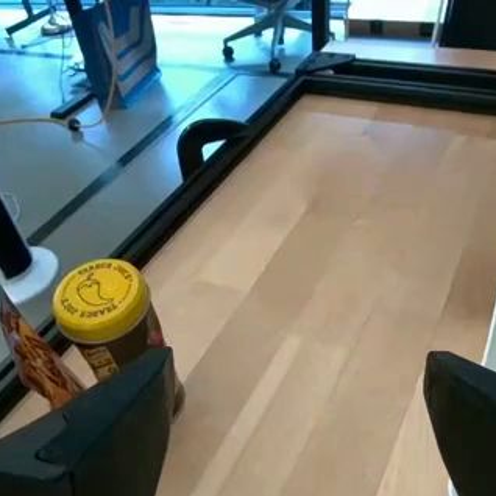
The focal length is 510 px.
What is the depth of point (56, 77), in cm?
313.0
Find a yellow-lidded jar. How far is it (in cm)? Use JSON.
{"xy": [103, 309], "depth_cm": 25.2}
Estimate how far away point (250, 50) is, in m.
3.06
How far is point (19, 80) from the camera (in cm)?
318.4
